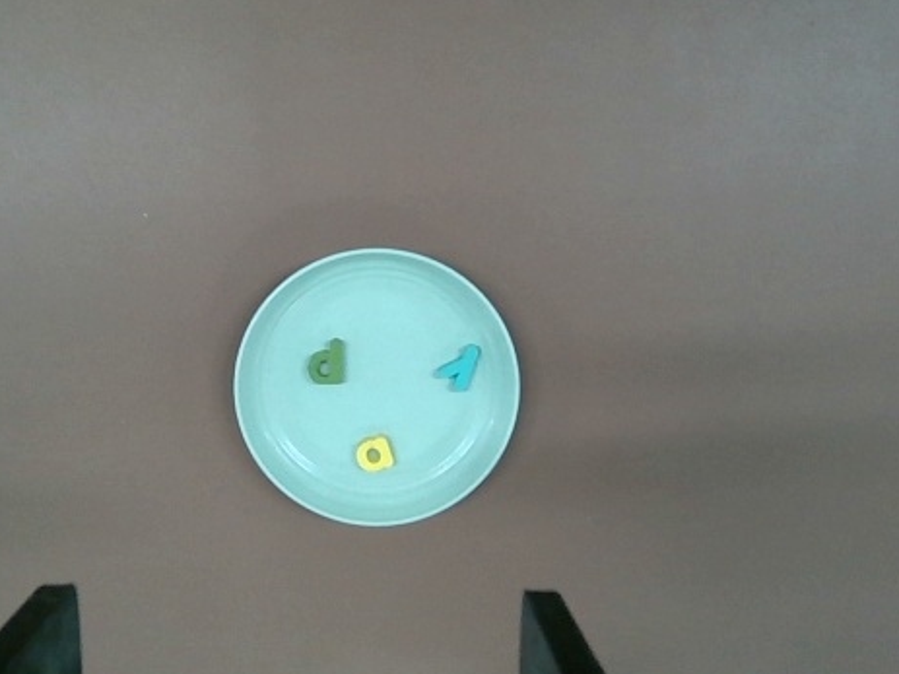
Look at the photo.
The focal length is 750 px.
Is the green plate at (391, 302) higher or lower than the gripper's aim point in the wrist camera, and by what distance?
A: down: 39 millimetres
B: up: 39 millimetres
B
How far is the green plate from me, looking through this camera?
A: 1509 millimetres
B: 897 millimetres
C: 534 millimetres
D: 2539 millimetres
C
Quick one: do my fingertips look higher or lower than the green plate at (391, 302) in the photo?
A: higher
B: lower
B
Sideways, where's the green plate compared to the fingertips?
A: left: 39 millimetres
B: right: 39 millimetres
B
